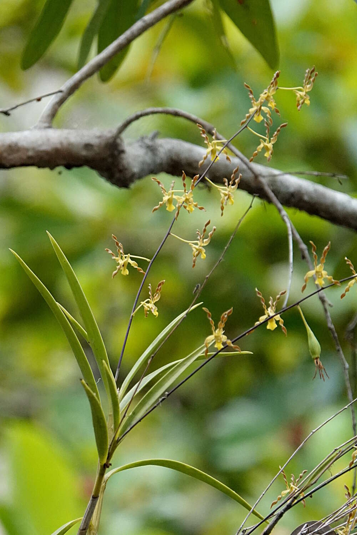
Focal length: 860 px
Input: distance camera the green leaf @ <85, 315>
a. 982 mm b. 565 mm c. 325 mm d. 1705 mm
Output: b.
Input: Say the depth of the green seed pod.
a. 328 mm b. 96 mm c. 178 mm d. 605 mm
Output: d.
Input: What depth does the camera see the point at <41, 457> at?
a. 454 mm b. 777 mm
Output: b.
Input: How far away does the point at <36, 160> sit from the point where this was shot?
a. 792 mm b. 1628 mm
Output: a.
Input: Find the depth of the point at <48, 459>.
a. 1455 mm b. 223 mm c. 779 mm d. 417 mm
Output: c.
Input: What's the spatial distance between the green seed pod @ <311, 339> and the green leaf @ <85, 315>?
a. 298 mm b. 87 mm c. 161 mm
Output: c.
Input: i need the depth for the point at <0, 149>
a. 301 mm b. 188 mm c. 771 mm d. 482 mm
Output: c.
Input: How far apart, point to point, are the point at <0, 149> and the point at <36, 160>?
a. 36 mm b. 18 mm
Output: a.
